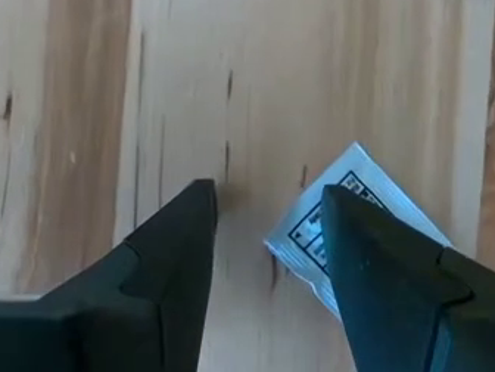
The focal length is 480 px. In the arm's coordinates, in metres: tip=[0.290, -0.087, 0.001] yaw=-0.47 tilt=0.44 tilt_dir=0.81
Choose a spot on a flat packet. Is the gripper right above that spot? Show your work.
Flat packet: pixel (307, 229)
Spot straight below the gripper: (271, 206)
Offset right in the picture ≈ 0.009 m
Offset up in the picture ≈ -0.006 m
Picture right, in the arm's axes = (cos(yaw), sin(yaw)) = (cos(-0.47), sin(-0.47)) = (0.892, -0.453)
Picture up, in the arm's axes = (-sin(yaw), cos(yaw)) = (0.453, 0.892)
Move = offset right × picture right + offset up × picture up = 0.009 × (0.892, -0.453) + (-0.006) × (0.453, 0.892) = (0.005, -0.009) m
Goal = tip + move = (0.290, -0.087) + (0.005, -0.009) = (0.295, -0.096) m
Distance to move = √(0.005² + (-0.009)²) = 0.010 m
Lined up (within 0.02 m)? 0.010 < 0.02, so yes
